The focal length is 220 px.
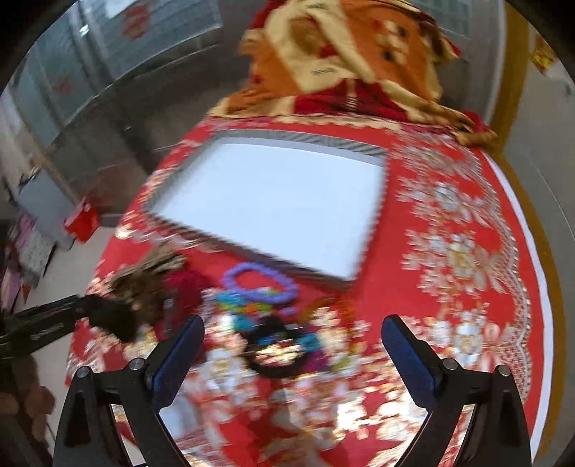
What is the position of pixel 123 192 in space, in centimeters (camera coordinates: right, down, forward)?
(-128.9, -48.3, 131.1)

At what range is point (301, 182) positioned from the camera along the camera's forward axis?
0.31 meters

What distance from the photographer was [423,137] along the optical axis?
366mm

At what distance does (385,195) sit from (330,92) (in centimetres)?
35.8

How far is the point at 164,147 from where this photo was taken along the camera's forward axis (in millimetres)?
968

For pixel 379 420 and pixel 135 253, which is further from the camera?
pixel 135 253

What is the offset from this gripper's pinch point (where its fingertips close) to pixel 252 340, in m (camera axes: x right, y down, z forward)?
(-0.036, 0.044, 0.067)

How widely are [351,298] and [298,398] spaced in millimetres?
114

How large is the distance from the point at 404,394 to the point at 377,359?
1.89 inches

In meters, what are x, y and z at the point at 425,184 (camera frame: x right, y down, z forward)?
(0.216, -0.112, 0.292)

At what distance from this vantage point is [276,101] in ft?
1.47

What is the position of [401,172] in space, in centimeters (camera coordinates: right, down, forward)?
(18.4, -13.6, 31.2)

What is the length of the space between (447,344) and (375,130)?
16.24 inches

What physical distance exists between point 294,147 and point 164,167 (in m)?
0.28

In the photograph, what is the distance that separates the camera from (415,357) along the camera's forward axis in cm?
7.2

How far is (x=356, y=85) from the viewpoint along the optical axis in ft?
1.38

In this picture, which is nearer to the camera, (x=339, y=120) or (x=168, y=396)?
(x=168, y=396)

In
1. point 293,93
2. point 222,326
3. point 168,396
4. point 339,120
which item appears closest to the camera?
point 168,396

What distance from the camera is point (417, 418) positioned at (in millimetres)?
144

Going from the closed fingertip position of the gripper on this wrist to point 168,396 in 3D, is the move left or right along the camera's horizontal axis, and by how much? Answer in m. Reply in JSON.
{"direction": "left", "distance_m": 0.049}

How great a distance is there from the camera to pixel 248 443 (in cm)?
15.5

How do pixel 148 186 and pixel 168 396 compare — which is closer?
pixel 168 396

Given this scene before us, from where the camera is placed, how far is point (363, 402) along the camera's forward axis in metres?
0.17

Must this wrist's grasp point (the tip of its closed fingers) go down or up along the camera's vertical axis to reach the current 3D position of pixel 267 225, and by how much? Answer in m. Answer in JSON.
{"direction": "up", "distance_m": 0.074}

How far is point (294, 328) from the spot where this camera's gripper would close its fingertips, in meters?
0.08

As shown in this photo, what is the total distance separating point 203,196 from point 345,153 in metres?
0.24

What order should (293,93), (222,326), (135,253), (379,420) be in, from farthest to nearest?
(293,93), (135,253), (222,326), (379,420)
